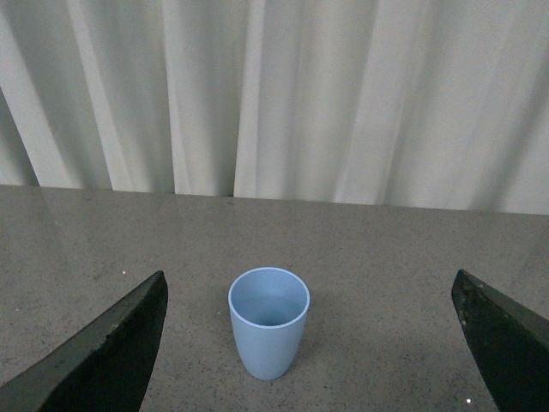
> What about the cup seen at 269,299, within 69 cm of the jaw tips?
yes
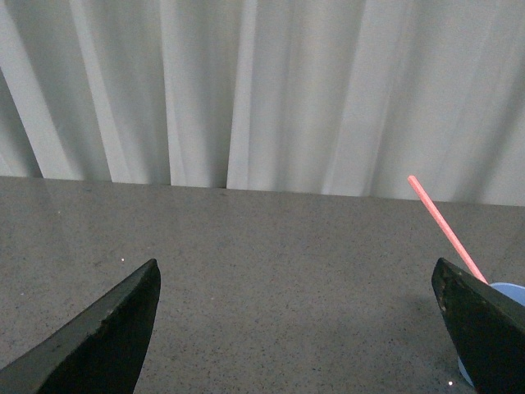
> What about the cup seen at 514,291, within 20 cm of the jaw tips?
no
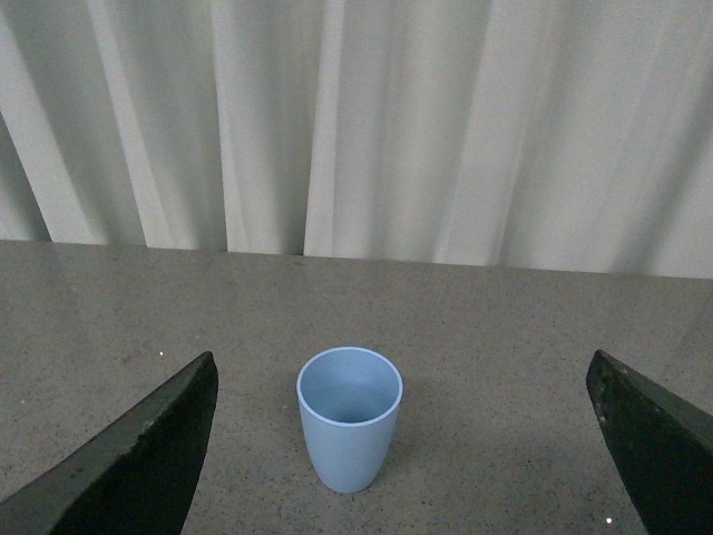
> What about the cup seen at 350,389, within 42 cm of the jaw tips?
yes
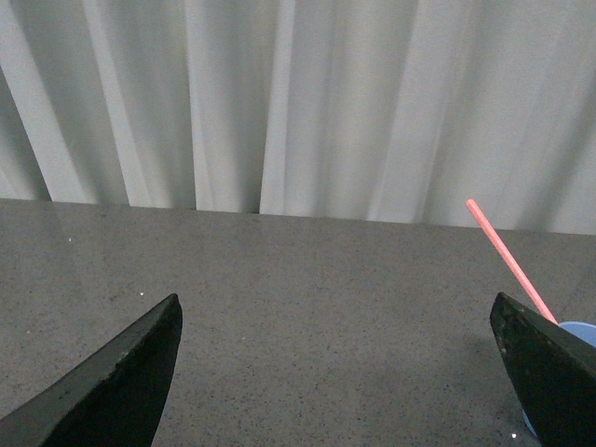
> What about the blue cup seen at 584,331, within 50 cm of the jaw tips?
yes
